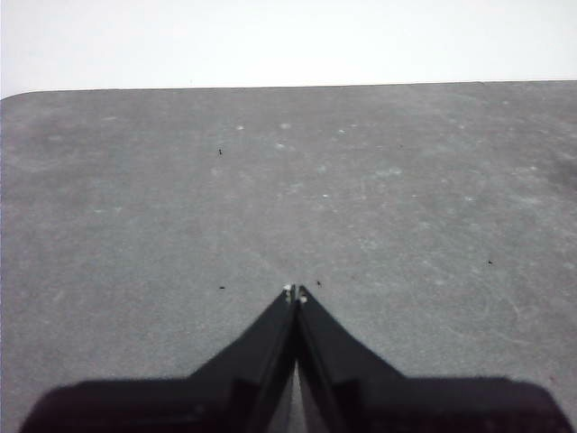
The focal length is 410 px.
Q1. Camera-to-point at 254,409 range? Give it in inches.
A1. It's about 2.8in away.

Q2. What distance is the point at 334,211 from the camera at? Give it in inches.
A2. Somewhere near 15.9in.

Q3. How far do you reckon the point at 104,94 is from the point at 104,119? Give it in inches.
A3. My estimate is 5.0in.

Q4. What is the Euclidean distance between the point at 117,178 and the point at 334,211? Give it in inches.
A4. roughly 9.4in

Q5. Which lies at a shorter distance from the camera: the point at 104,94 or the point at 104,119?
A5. The point at 104,119 sits closer.

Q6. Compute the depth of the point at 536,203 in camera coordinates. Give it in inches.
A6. It's roughly 16.8in from the lens.

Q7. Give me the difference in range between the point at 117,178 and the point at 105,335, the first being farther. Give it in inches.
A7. Close to 6.9in.

